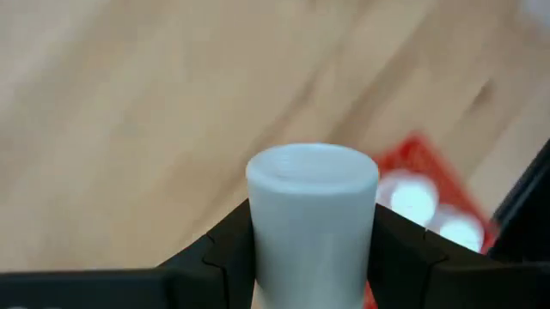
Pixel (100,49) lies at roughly 24 cm from the camera.
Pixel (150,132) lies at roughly 25 cm from the camera.
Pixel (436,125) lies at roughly 27 cm from the camera.
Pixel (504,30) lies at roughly 27 cm from the camera.
